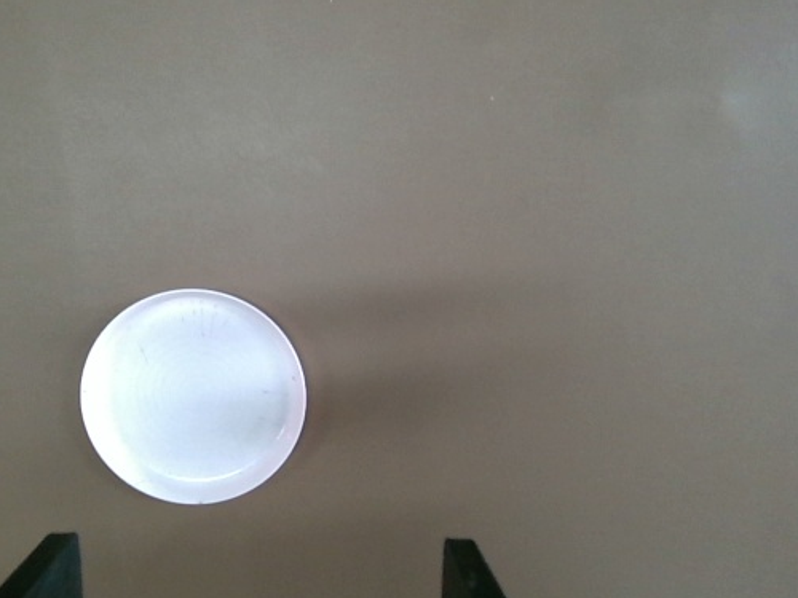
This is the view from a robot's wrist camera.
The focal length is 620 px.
Along the gripper's pointing direction, how far is the fingertip plane from the plate seen at x=193, y=380, in inches? Just the number.
=> 14.1
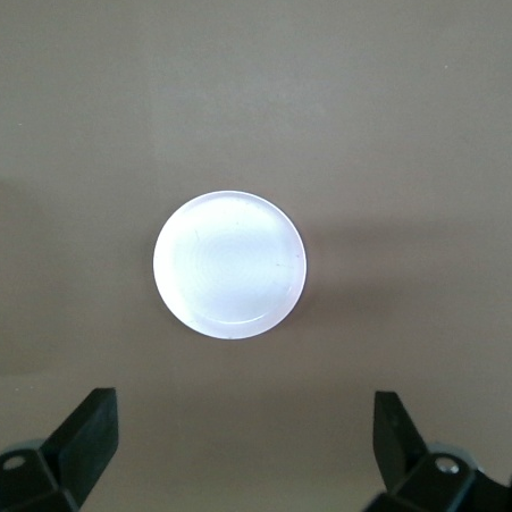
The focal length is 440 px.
Along the gripper's pointing direction, how far is the fingertip plane from the plate seen at x=228, y=259, in inches? Just the number.
=> 15.2
